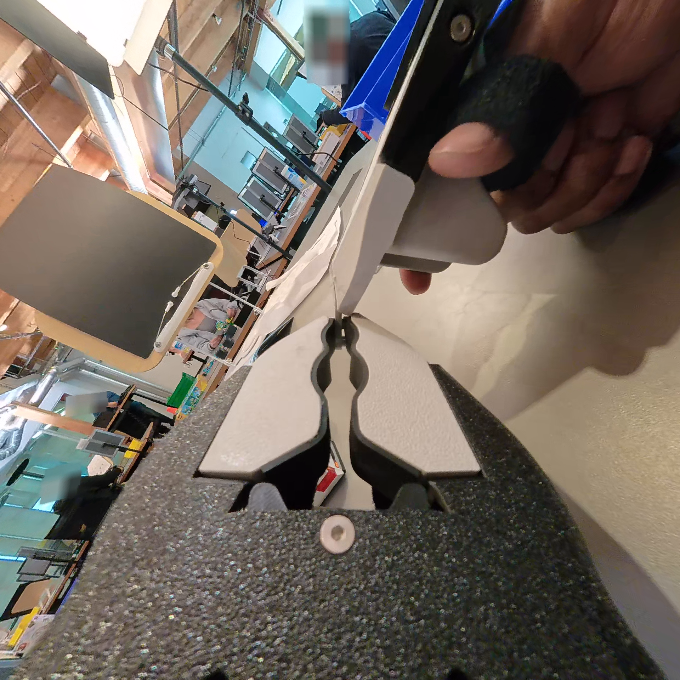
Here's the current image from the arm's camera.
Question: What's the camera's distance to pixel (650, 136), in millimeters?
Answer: 114

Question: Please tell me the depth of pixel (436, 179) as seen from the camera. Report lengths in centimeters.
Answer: 10.4

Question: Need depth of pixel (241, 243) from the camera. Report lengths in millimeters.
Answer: 2165

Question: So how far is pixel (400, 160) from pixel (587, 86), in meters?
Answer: 0.075

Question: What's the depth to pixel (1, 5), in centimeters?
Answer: 43.6

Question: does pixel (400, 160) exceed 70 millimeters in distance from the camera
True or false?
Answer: true

